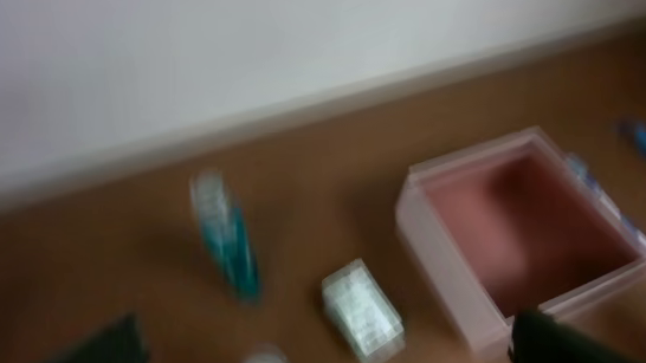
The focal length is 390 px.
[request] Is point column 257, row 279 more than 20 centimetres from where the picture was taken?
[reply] yep
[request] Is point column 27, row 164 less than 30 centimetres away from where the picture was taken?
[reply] nope
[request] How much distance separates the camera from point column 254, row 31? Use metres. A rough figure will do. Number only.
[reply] 0.52
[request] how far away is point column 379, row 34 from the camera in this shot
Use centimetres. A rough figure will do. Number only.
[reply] 60
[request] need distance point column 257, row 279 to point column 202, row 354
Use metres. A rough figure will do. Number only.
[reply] 0.10
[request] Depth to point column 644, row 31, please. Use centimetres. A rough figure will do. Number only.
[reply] 80
